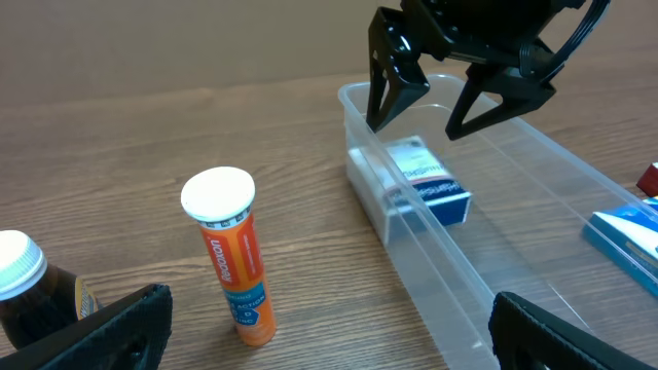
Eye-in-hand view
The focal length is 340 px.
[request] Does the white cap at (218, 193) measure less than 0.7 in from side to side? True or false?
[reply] false
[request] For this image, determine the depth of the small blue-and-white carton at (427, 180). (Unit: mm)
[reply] 295 mm
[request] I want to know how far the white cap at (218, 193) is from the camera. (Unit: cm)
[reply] 15.4 cm
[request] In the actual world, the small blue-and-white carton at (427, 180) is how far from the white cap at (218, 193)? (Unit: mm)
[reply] 196 mm
